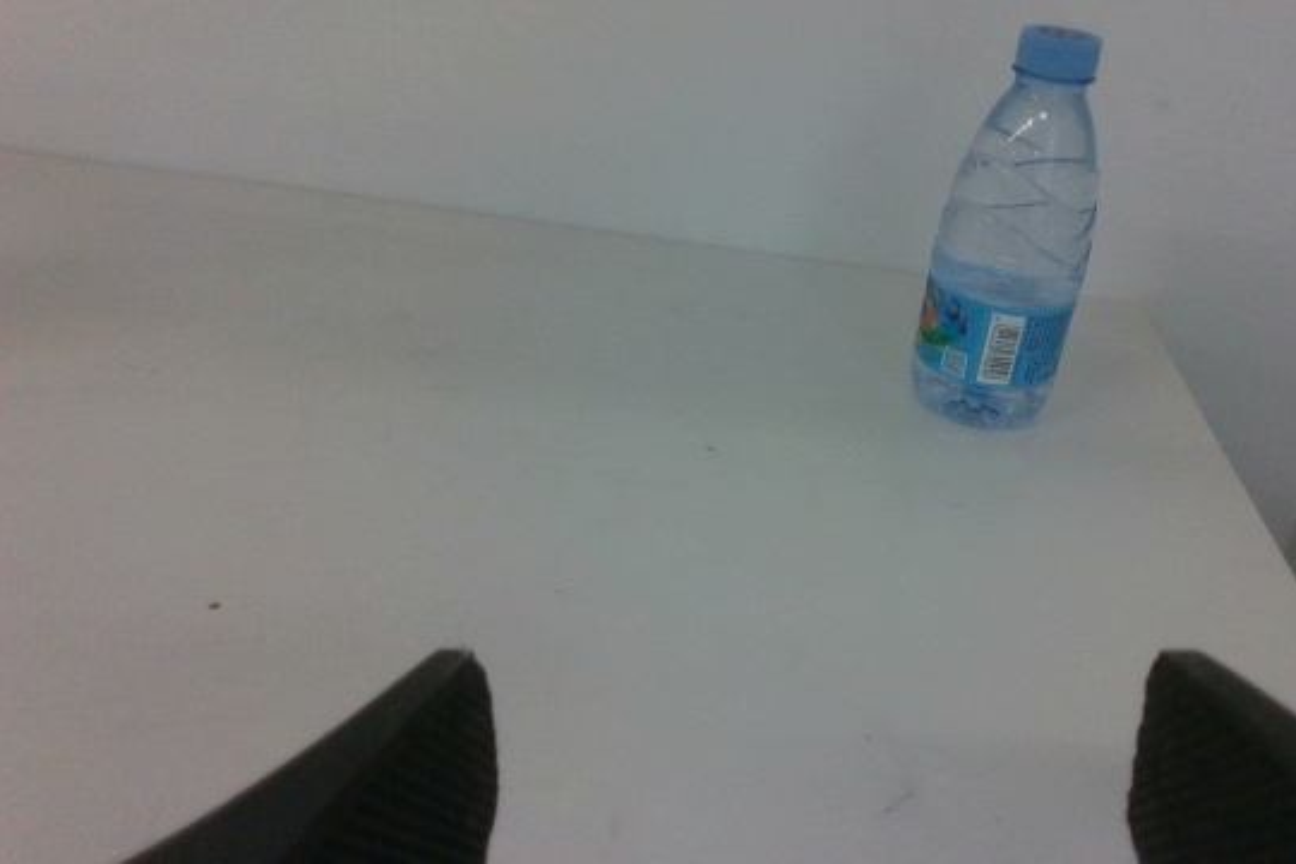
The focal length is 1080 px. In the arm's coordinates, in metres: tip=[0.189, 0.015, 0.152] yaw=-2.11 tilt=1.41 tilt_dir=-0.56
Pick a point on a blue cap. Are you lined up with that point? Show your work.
Blue cap: at (1057, 49)
Spot straight below the gripper: below the picture
Offset right in the picture ≈ 0.101 m
Offset up in the picture ≈ 0.351 m
Picture right, in the arm's axes = (cos(yaw), sin(yaw)) = (cos(-2.11), sin(-2.11)) = (-0.513, -0.858)
Picture up, in the arm's axes = (-sin(yaw), cos(yaw)) = (0.858, -0.513)
Move = offset right · picture right + offset up · picture up = 0.101 · (-0.513, -0.858) + 0.351 · (0.858, -0.513) = (0.249, -0.267) m
Target = tip + move = (0.189, 0.015) + (0.249, -0.267) = (0.438, -0.252) m
Distance to move = √(0.249² + (-0.267)²) = 0.365 m
Lined up (within 0.02 m)? 0.365 ≥ 0.02, so no
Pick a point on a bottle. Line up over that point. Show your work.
Bottle: at (1018, 217)
Spot straight below the gripper: below the picture
Offset right in the picture ≈ 0.099 m
Offset up in the picture ≈ 0.340 m
Picture right, in the arm's axes = (cos(yaw), sin(yaw)) = (cos(-2.11), sin(-2.11)) = (-0.513, -0.858)
Picture up, in the arm's axes = (-sin(yaw), cos(yaw)) = (0.858, -0.513)
Move = offset right · picture right + offset up · picture up = 0.099 · (-0.513, -0.858) + 0.340 · (0.858, -0.513) = (0.241, -0.259) m
Target = tip + move = (0.189, 0.015) + (0.241, -0.259) = (0.430, -0.244) m
Distance to move = √(0.241² + (-0.259)²) = 0.354 m
Lined up to begin with (within 0.02 m)? 0.354 ≥ 0.02, so no
